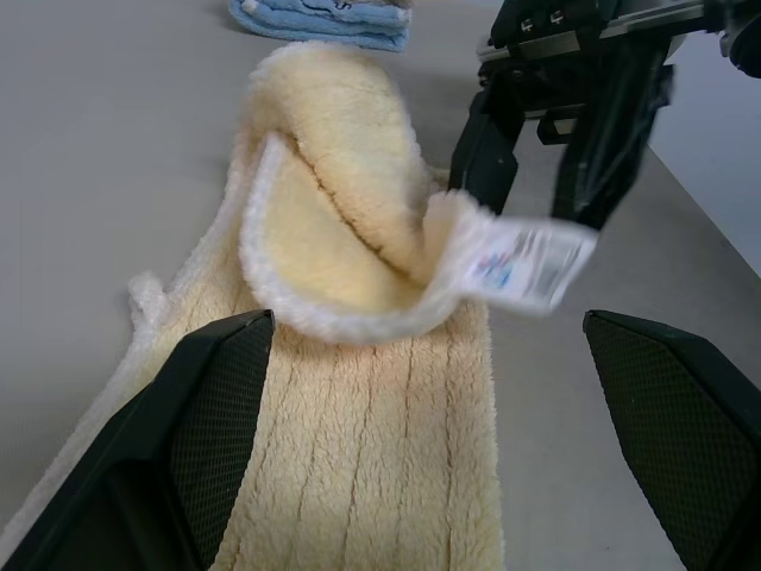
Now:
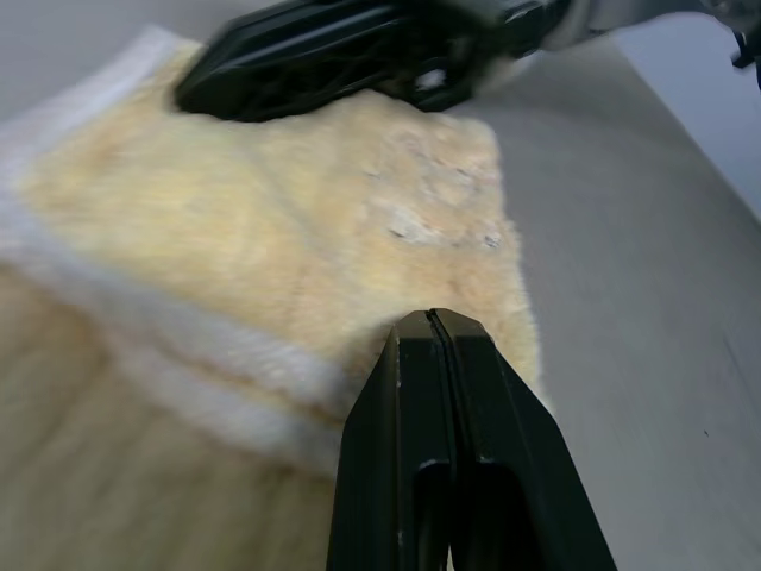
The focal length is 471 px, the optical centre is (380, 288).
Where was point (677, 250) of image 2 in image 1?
[638, 250]
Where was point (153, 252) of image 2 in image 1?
[256, 273]
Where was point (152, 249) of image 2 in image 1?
[255, 271]
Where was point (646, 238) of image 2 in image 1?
[611, 243]
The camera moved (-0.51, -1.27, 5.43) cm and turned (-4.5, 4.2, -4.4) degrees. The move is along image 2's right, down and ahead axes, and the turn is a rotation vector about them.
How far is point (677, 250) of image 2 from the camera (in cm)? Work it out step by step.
In image 1: (638, 250)
Lens distortion: small
Corrected for the turn = (638, 250) rotated by (4.5, -4.2, 4.4) degrees = (600, 233)
Disparity in x = 600 - 677 = -77 px
Pixels from centre = 600 - 380 = 220 px
Depth = (focal length * move right - pixels from centre * move ahead) / disparity = (471 * (-0.51) - 220 * 5.43) / (-77) = (-240.21 - 1194.6) / (-77) = -1434.81 / (-77) = 18.6 cm
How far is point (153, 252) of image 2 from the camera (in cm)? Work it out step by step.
In image 1: (256, 273)
Lens distortion: small
Corrected for the turn = (256, 273) rotated by (4.5, -4.2, 4.4) degrees = (220, 224)
Disparity in x = 220 - 153 = 67 px
Pixels from centre = 220 - 380 = -160 px
Depth = (focal length * move right - pixels from centre * move ahead) / disparity = (471 * (-0.51) - (-160) * 5.43) / 67 = (-240.21 - (-868.8)) / 67 = 628.59 / 67 = 9.4 cm
